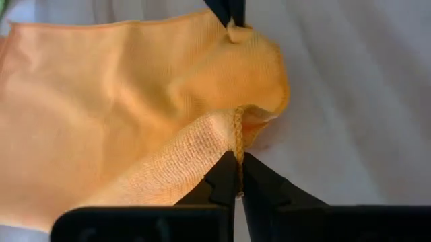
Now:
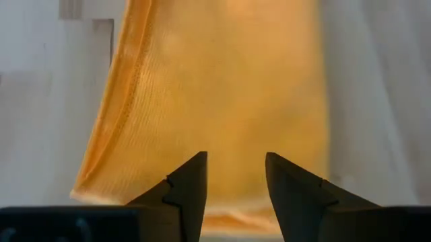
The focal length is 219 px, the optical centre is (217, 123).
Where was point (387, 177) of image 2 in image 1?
[315, 134]
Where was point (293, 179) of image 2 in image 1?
on the gripper
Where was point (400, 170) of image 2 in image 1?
[329, 124]
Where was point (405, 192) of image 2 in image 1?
[337, 145]
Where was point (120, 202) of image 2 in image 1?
[81, 204]
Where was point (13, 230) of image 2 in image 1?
on the gripper
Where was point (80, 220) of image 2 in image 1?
on the gripper
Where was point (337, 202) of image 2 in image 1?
on the gripper
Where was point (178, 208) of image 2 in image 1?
on the gripper
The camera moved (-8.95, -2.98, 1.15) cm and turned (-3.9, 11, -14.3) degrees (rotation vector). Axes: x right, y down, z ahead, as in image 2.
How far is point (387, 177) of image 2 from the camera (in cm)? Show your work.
Match in image 1: (315, 134)
Lens distortion: small
Without the rotation = (315, 134) rotated by (3.9, -11, 14.3) degrees = (265, 136)
Shift in x = 265 - 387 = -122 px
Pixels from centre = 265 - 217 = 48 px
Depth = (focal length * move right - pixels from centre * move ahead) / shift = (219 * (-8.95) - 48 * 1.15) / (-122) = (-1960.05 - 55.2) / (-122) = -2015.25 / (-122) = 16.5 cm
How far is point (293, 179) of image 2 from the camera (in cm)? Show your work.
Match in image 1: it moves with the camera, so can't triangulate
Depth by eye: about 7.4 cm
